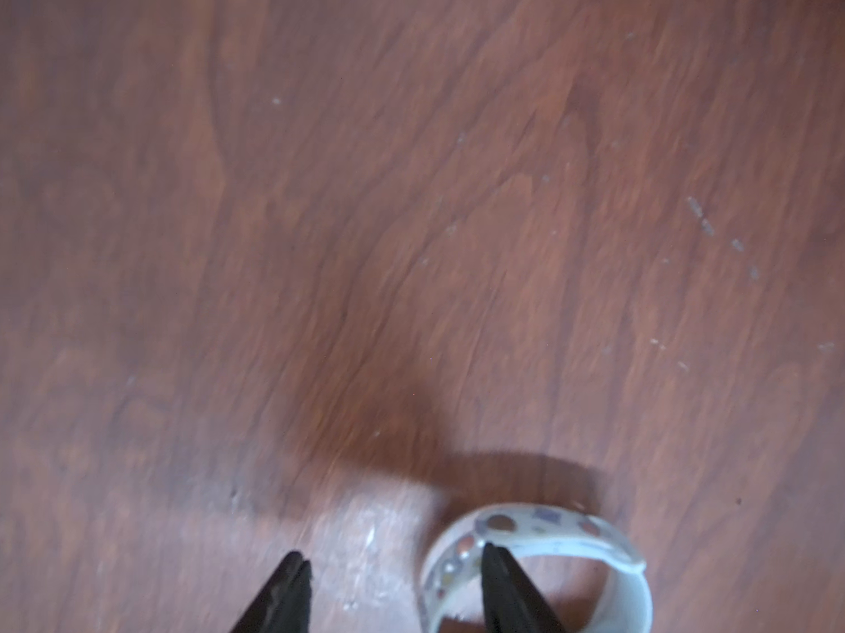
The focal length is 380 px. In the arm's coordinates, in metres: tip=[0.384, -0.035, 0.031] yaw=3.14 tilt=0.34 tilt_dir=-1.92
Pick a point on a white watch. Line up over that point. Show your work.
White watch: at (541, 528)
Going straight down, the gripper lands at: (396, 514)
Error right in the picture ≈ 0.040 m
Error up in the picture ≈ 0.000 m
Picture right, in the arm's axes = (cos(yaw), sin(yaw)) = (cos(3.14), sin(3.14)) = (-1.000, 0.002)
Picture up, in the arm's axes = (-sin(yaw), cos(yaw)) = (-0.002, -1.000)
Move = error right × picture right + error up × picture up = 0.040 × (-1.000, 0.002) + 0.000 × (-0.002, -1.000) = (-0.040, 0.000) m
Target = tip + move = (0.384, -0.035) + (-0.040, 0.000) = (0.344, -0.035) m
Distance to move = √((-0.040)² + 0.000²) = 0.040 m
Lined up before moving (within 0.02 m)? 0.040 ≥ 0.02, so no
